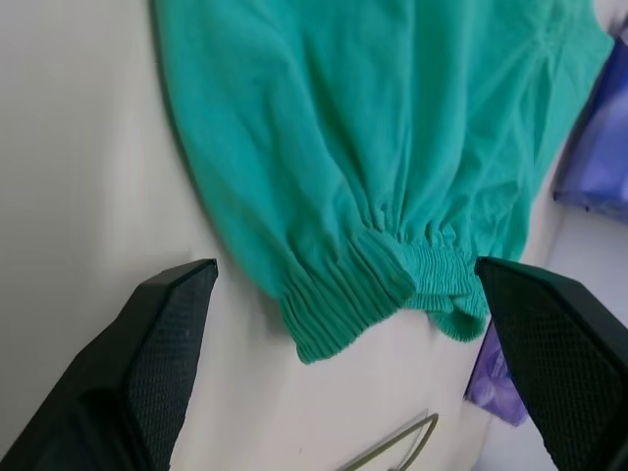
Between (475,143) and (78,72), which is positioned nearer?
(78,72)

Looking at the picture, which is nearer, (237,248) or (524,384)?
(524,384)

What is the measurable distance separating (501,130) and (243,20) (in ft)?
0.47

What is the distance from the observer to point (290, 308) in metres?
0.12

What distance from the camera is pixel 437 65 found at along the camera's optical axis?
140 mm

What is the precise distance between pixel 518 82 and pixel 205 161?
160 millimetres

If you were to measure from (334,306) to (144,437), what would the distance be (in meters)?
0.07

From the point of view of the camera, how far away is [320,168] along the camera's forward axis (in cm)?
10.4

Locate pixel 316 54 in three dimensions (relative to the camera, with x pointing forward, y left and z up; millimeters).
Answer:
(109, -2, 51)

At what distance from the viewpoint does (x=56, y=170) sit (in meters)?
0.08

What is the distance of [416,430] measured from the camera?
1.155 ft

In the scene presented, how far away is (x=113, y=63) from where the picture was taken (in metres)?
0.08

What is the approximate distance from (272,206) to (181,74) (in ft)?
0.13

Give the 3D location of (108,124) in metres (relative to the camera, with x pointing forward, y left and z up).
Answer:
(0.086, 0.045, 0.025)

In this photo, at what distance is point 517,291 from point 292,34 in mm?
83

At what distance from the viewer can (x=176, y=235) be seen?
0.11 metres

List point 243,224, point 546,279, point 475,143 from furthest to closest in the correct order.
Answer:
1. point 475,143
2. point 243,224
3. point 546,279

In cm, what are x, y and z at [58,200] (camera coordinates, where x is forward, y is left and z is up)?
(8.3, 5.5, 0.8)

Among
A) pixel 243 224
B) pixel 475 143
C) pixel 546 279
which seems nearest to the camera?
pixel 546 279

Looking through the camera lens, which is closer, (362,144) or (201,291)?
(201,291)

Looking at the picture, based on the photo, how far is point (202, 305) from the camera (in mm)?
89

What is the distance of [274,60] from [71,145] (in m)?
0.05

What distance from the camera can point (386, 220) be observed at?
5.71 inches
